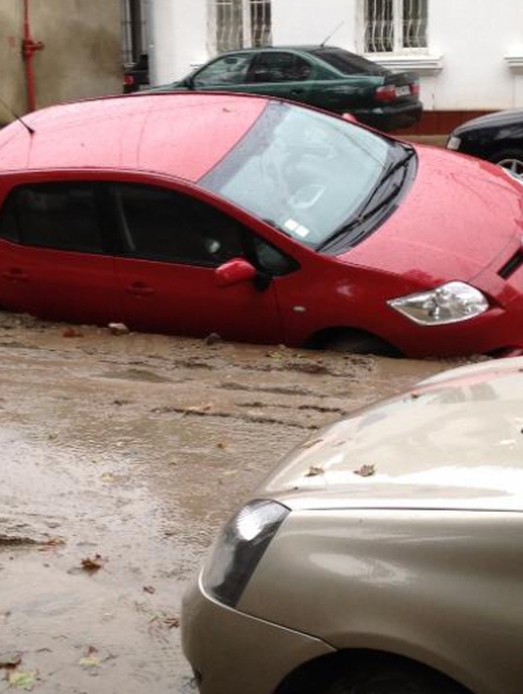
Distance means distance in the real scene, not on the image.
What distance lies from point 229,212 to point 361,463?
13.1 ft

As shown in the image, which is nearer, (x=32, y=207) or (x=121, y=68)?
(x=32, y=207)

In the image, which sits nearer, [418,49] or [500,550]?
[500,550]

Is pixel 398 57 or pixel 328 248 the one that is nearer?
pixel 328 248

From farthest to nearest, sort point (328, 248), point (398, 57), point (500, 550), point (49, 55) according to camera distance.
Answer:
1. point (49, 55)
2. point (398, 57)
3. point (328, 248)
4. point (500, 550)

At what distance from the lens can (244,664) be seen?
3.30 metres

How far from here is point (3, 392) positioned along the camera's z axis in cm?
729

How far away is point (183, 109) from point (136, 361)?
1922 mm

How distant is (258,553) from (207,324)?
4.47 metres

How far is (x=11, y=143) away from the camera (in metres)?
8.55

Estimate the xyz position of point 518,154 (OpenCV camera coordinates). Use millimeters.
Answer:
(2806, -2108, 13454)

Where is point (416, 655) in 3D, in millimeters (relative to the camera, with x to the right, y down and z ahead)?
(379, 756, 3008)

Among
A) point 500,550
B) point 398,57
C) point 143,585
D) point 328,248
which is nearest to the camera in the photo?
point 500,550

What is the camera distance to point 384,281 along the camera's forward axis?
7.03 meters

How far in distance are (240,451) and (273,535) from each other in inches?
115

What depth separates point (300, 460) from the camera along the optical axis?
3907 mm

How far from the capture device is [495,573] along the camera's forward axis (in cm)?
298

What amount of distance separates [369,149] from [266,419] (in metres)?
2.69

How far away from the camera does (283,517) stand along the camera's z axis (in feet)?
11.0

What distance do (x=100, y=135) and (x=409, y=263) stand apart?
245 centimetres

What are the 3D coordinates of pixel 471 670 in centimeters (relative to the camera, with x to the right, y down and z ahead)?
(51, 78, 296)

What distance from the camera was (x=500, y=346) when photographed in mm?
7041

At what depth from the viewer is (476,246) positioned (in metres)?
7.28
